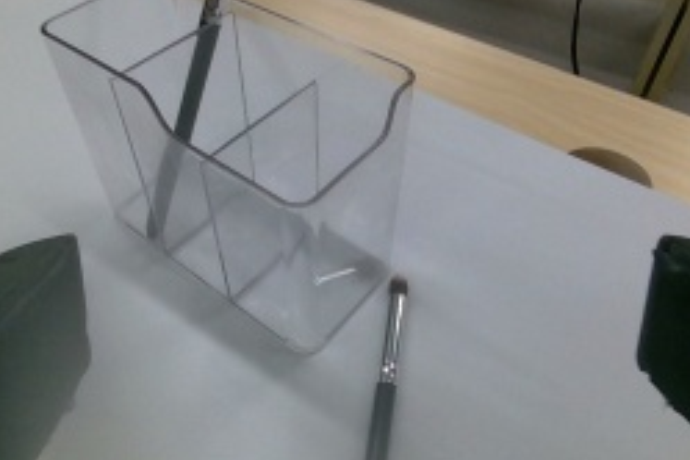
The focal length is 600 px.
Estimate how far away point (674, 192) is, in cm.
32.0
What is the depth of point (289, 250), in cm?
19.0
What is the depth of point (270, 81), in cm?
24.2
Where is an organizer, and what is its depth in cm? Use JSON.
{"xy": [256, 187], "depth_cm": 18.0}
